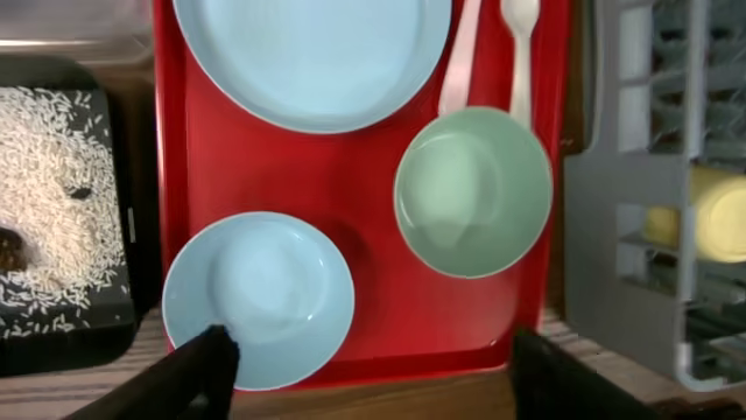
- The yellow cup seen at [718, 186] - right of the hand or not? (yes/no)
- yes
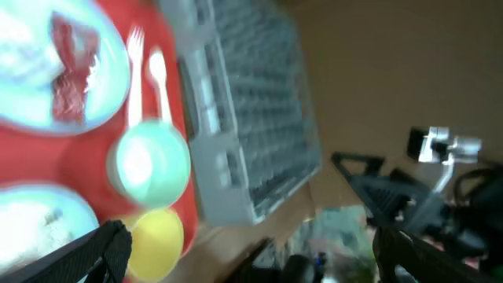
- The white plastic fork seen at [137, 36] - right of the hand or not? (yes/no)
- no
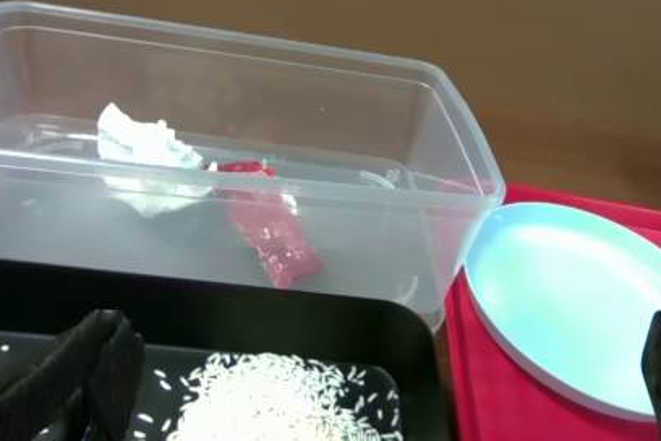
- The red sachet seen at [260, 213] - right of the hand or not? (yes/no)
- no
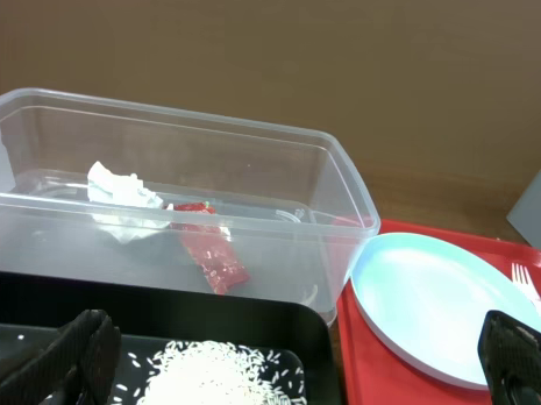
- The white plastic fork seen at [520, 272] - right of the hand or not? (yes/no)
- yes
